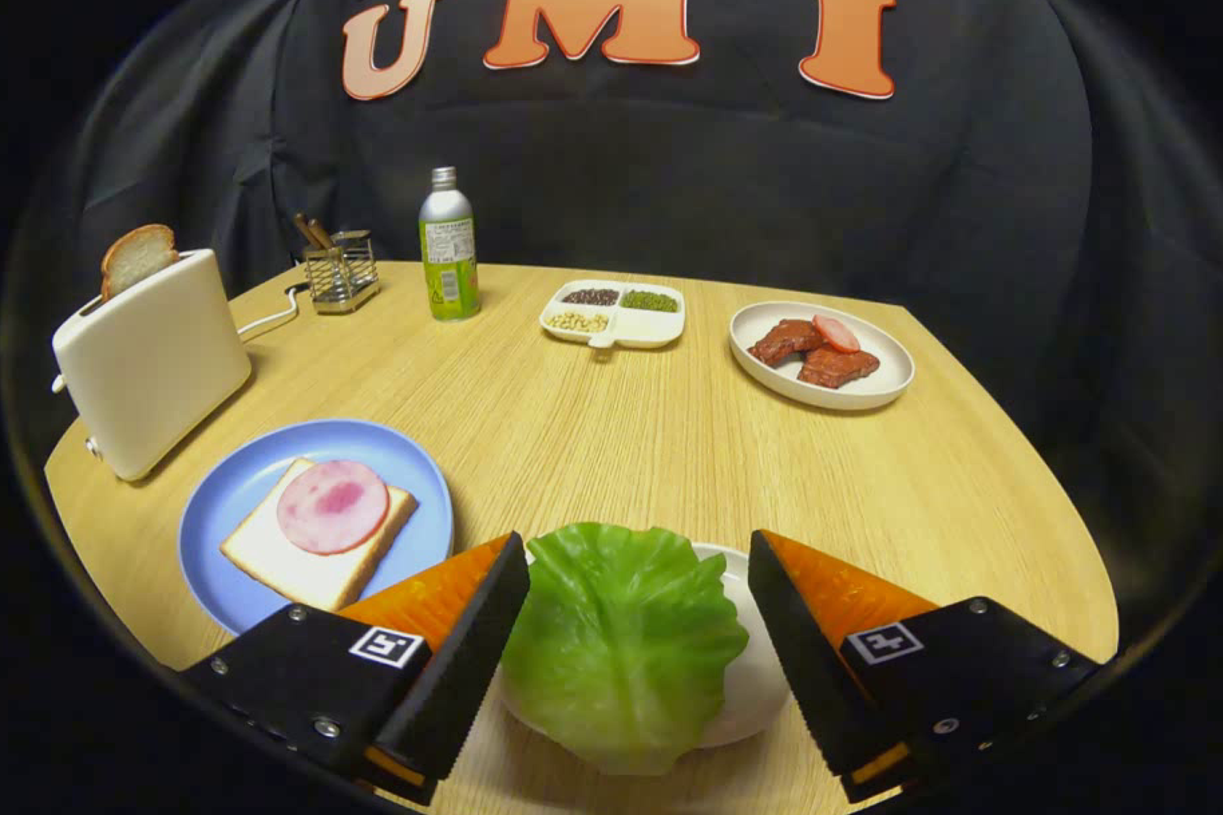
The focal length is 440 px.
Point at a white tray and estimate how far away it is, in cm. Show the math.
Pixel: (637, 328)
Opposite edges: (543, 307), (684, 322)
Span in the image = sqrt((684 - 543)**2 + (322 - 307)**2) = 142 px
Real span ~ 16.4 cm
Depth = focal length * real span / span in the image = 440 * 16.4 / 142 = 50.8 cm
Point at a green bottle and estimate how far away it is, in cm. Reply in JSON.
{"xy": [447, 214], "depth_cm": 41.8}
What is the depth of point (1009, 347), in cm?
64.3
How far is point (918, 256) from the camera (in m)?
0.63
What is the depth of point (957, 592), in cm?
18.0
